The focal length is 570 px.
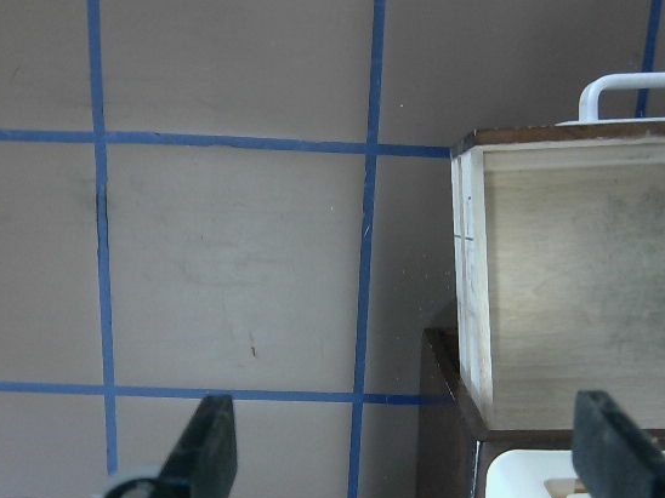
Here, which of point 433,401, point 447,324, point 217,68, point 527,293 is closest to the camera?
point 527,293

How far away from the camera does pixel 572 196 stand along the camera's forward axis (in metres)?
0.399

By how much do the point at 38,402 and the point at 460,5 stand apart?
0.533 meters

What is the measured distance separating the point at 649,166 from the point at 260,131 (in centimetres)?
31.4

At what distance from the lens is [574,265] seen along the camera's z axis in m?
0.401

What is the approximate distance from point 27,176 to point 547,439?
47.4 cm

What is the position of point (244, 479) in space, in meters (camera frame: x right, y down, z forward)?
(-0.087, 0.230, 0.565)

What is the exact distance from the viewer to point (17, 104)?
19.95 inches

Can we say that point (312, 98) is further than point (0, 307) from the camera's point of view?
No

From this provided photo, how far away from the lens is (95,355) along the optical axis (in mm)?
545

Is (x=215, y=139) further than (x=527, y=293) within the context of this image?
Yes

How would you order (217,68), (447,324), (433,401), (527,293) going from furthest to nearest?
(447,324), (217,68), (433,401), (527,293)

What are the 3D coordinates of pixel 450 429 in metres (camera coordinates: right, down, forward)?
(0.084, 0.128, 0.396)

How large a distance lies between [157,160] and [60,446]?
11.70 inches

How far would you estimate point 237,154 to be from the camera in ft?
1.672

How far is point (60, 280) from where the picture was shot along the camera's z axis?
53.3cm

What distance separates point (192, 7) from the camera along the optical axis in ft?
1.605

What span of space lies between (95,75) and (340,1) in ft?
0.719

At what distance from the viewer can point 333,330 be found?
53.6 cm

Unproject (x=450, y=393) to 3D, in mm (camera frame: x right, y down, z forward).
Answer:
(83, 102, 393)

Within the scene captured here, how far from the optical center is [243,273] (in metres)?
0.528

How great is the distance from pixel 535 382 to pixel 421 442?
0.536ft

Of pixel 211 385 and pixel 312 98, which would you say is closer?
pixel 312 98
